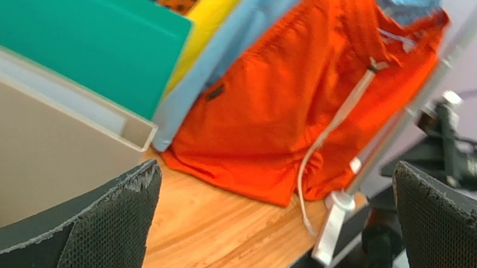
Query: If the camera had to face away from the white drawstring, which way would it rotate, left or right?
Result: Left
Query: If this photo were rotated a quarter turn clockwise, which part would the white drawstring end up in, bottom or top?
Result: Bottom
